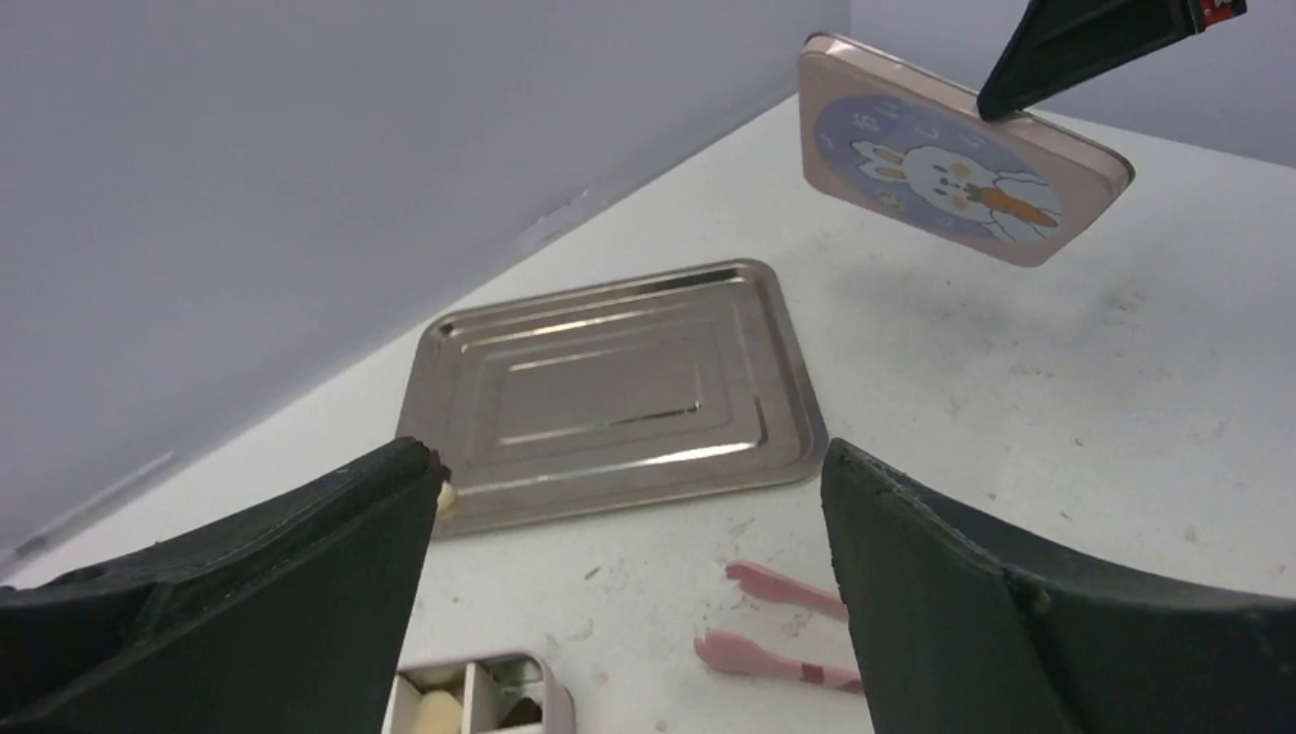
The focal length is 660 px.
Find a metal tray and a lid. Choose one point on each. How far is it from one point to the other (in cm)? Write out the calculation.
Metal tray: pixel (609, 396), depth ≈ 56.2 cm
Lid: pixel (1006, 187), depth ≈ 35.4 cm
Gap across the image ≈ 25.5 cm
Depth gap = 56.2 - 35.4 = 20.8 cm
Straight-line distance = sqrt(gap across the image^2 + depth gap^2) = sqrt(25.5^2 + 20.8^2) = 32.9 cm
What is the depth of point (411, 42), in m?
0.585
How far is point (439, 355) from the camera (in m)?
0.638
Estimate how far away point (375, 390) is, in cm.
62.6
